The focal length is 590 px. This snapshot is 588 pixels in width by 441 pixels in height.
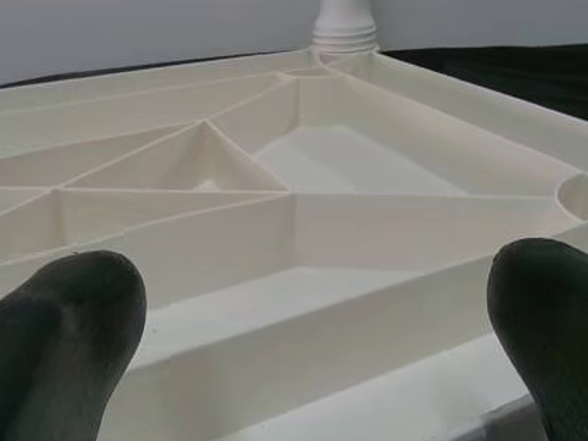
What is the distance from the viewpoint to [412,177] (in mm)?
291

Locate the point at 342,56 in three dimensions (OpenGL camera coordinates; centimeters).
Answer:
(3.2, 11.1, -40.1)

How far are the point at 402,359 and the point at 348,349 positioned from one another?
0.73 inches

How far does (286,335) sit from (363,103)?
0.235 meters

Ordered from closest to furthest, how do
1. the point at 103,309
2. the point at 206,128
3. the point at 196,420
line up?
the point at 103,309, the point at 196,420, the point at 206,128

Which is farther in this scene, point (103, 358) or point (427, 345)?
point (427, 345)

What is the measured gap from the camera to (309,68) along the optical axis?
38.0 centimetres

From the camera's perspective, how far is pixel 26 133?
0.990ft

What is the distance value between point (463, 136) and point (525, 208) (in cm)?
8.7

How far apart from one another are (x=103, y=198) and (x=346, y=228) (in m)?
0.090

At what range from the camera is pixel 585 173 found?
0.240 metres

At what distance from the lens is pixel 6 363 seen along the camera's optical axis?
61 mm

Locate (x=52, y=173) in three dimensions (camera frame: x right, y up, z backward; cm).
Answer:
(-10.7, 2.1, -25.4)

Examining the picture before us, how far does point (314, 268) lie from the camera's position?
0.702 ft

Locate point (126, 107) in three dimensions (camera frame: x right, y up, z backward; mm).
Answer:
(-93, 63, -322)

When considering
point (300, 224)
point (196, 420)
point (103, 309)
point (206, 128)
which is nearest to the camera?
point (103, 309)

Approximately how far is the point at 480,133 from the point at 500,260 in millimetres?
189

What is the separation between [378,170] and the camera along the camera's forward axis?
0.979 feet

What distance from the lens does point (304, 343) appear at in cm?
14.6

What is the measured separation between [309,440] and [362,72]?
11.98 inches

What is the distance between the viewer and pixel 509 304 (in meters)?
0.096

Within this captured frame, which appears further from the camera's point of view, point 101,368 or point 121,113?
point 121,113

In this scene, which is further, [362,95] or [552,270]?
[362,95]
